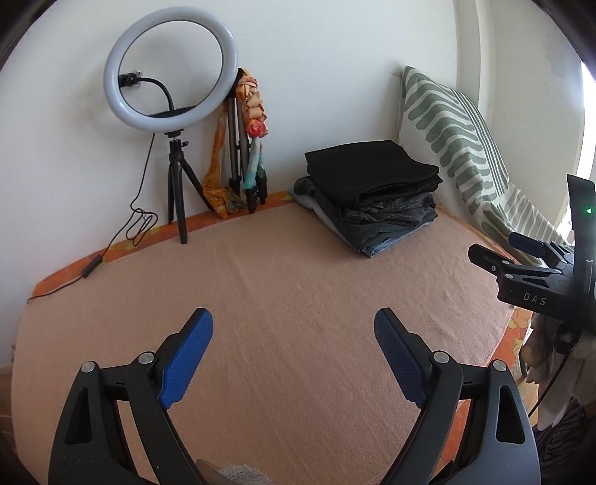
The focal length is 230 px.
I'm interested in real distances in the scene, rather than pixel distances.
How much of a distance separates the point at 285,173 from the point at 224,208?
0.201 meters

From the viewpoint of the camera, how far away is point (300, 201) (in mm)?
529

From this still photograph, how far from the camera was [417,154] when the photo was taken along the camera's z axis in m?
0.604

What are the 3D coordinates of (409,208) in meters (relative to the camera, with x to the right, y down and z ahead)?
(0.225, -0.076, 0.398)

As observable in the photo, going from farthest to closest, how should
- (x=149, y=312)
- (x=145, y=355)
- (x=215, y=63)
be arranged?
(x=215, y=63) > (x=149, y=312) > (x=145, y=355)

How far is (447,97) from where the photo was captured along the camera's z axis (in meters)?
0.537

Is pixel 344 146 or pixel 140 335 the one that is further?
pixel 344 146

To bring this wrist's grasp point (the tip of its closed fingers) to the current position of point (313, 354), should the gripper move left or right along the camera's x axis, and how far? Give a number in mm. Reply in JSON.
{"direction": "right", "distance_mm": 25}

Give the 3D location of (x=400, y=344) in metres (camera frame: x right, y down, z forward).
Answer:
(0.043, 0.039, 0.079)

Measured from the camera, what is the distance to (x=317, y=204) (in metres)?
0.475

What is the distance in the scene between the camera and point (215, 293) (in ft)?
1.093

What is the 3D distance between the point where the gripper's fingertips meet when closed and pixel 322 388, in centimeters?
15.6

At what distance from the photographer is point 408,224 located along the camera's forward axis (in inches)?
15.68

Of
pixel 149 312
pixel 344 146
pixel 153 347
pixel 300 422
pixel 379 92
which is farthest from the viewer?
pixel 379 92

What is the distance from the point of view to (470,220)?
53.3cm

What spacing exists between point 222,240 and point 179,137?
0.812ft

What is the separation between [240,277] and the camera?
14.25 inches

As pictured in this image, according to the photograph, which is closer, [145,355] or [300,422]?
[145,355]

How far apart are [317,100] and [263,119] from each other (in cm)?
22.3

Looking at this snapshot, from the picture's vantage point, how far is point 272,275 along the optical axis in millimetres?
365

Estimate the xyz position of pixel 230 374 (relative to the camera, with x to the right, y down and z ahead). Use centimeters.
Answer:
(-7.3, 14.8, 23.4)

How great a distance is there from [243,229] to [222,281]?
0.494 ft

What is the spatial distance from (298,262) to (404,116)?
60.2cm

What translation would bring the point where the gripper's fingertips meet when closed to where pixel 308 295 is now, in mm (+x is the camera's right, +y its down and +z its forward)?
(23, 35, 202)

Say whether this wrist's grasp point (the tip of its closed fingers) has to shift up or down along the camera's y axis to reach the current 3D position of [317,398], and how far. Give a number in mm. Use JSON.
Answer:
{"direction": "down", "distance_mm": 129}

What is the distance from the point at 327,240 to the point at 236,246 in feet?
0.568

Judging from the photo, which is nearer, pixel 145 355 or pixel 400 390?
pixel 145 355
